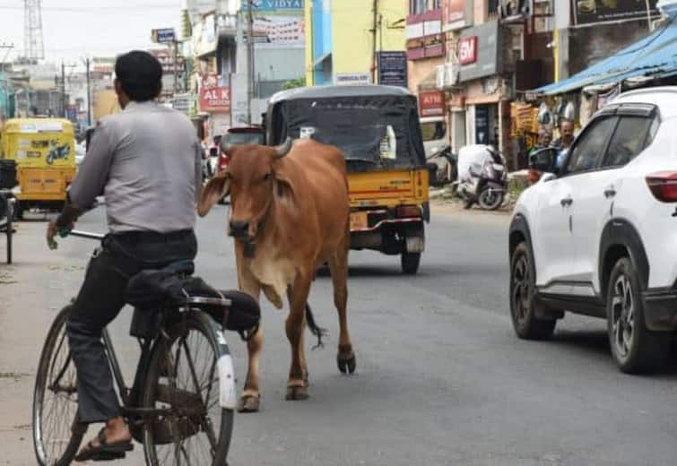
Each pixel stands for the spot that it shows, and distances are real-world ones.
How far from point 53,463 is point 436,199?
37.2 m

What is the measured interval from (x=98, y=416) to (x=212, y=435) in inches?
24.6

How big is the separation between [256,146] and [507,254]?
1398 centimetres

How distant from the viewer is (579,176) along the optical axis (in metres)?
11.6

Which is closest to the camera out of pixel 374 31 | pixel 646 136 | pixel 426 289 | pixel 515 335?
pixel 646 136

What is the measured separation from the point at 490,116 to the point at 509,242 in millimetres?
37023

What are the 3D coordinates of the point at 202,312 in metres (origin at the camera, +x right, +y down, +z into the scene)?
(-0.57, 0.33, 6.36)

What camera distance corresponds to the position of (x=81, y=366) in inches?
262

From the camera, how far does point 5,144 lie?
3969cm

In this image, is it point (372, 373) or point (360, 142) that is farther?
point (360, 142)

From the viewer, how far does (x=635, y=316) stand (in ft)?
33.7

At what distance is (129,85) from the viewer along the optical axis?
676 cm

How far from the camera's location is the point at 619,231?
1049 centimetres

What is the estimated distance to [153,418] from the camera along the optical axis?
6582 millimetres

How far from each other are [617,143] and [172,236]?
526 centimetres

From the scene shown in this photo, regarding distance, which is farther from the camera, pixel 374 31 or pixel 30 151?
pixel 374 31

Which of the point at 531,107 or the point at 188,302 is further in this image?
the point at 531,107

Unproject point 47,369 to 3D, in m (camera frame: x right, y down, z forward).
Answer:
(-1.42, 0.67, 7.43)

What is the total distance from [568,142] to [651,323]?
20.4 m

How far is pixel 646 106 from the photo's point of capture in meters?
10.7

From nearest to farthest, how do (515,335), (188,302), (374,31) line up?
(188,302), (515,335), (374,31)

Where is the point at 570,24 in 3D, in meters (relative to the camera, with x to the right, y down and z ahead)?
(5.98, -5.37, 39.31)

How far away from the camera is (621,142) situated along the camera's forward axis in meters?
11.0
